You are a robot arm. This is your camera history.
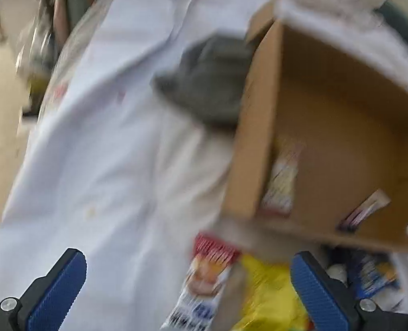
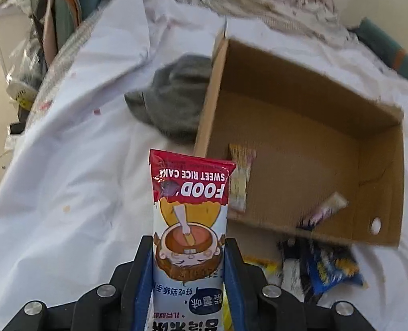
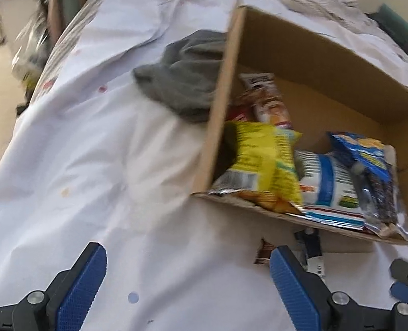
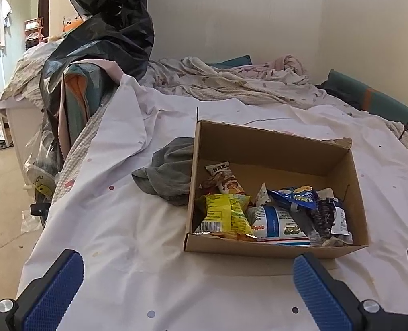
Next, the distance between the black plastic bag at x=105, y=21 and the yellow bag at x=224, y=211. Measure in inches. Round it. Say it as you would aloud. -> thirty-seven inches
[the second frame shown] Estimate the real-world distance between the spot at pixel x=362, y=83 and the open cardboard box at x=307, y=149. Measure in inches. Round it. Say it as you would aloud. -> twenty-two inches
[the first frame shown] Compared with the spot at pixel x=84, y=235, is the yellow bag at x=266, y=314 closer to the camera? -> yes
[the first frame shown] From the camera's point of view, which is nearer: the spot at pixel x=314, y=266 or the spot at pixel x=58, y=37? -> the spot at pixel x=314, y=266
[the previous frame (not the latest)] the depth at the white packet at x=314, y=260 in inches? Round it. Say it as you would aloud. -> nine inches
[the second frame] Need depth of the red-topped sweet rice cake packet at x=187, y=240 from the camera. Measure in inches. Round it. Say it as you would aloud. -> four inches
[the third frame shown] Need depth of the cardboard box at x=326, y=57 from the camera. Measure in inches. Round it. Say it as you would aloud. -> nine inches
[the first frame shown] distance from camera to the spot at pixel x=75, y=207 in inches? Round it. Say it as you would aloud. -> nine inches
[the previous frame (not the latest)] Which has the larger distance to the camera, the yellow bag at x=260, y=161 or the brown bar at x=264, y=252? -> the brown bar
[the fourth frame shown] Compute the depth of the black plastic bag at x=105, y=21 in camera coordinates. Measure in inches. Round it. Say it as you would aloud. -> thirty-three inches
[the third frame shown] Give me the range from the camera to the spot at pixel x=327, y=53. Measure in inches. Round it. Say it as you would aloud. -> nine inches
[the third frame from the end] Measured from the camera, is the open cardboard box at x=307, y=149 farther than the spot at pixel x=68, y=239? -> yes
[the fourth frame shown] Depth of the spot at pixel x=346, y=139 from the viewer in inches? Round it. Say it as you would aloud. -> seventeen inches
